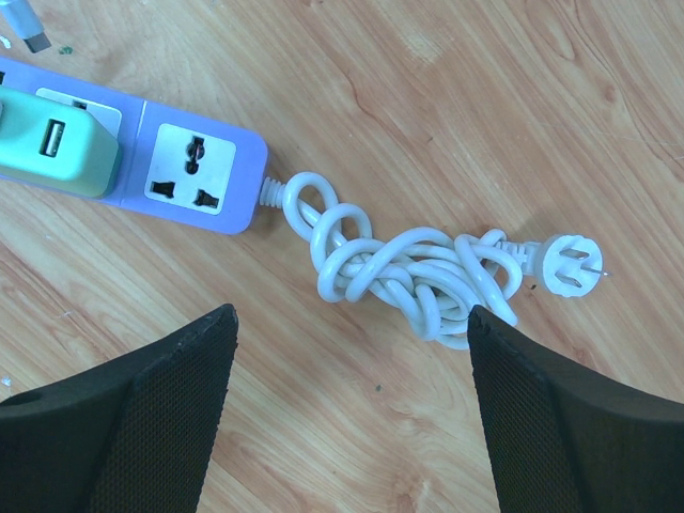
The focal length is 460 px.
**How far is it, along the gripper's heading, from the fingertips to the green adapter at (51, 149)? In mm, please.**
44 millimetres.

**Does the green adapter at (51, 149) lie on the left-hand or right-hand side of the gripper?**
Left.

